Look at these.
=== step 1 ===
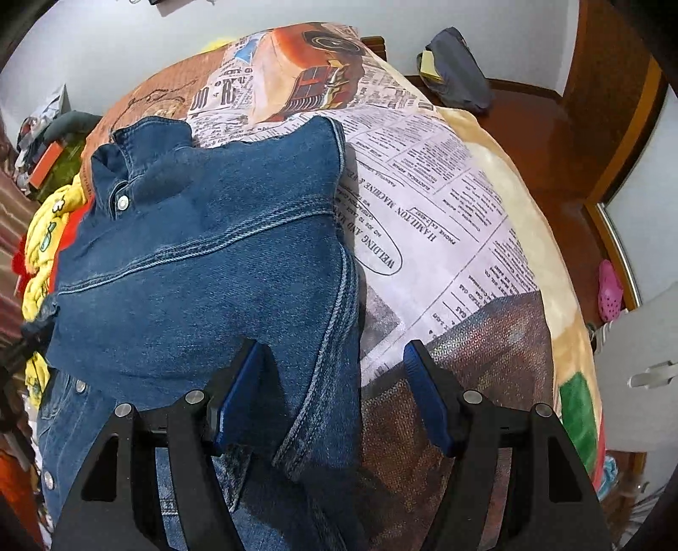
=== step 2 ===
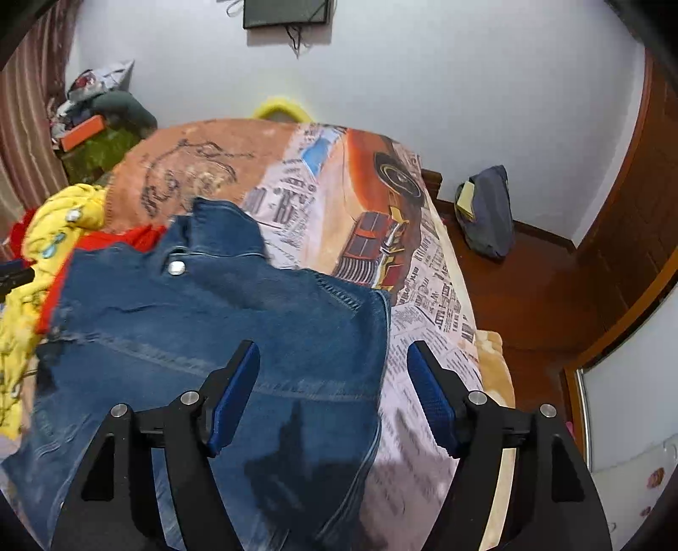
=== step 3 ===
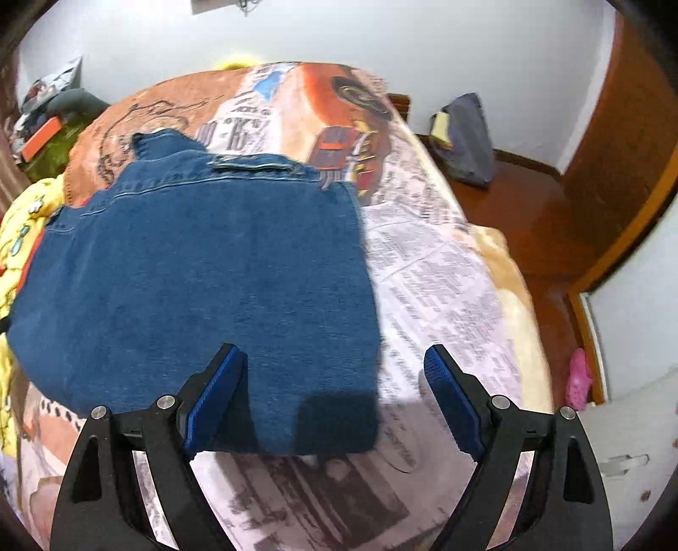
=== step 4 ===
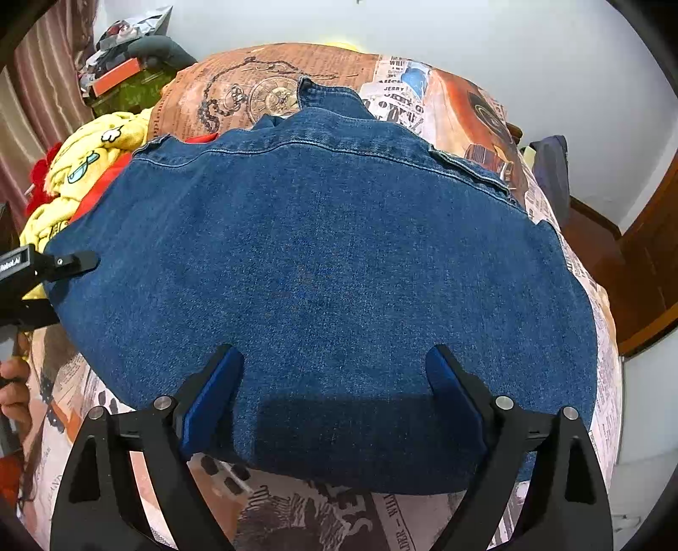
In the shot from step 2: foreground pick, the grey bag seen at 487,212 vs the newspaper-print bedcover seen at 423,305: the newspaper-print bedcover
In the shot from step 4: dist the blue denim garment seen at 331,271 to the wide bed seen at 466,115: 0.435 m
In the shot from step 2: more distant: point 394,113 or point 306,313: point 394,113
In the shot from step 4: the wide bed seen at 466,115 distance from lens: 0.350 m
